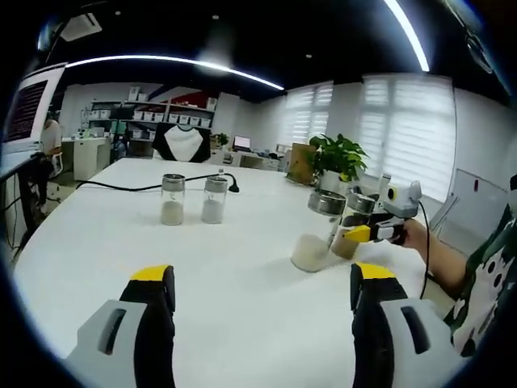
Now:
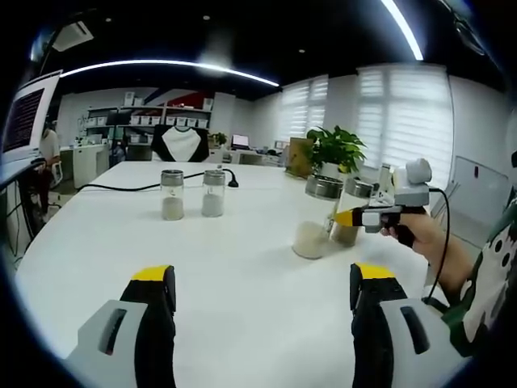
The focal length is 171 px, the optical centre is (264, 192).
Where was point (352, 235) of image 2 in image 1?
[352, 249]
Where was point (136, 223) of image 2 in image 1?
[135, 226]
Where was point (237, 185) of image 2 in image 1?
[237, 190]
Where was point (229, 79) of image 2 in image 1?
[233, 80]
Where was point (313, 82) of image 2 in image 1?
[318, 88]
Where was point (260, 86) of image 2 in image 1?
[265, 88]
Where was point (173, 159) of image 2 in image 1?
[174, 158]
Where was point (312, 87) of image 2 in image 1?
[316, 93]
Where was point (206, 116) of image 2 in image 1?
[209, 116]
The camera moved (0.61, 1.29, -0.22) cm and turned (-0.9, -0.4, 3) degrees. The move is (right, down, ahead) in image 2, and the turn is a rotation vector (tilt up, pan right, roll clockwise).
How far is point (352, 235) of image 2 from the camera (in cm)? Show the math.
In image 1: (352, 249)
Lens distortion: too large to triangulate
Depth ≈ 28.8 cm
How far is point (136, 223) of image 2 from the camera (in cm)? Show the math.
In image 1: (135, 226)
Lens distortion: too large to triangulate
Depth ≈ 24.1 cm
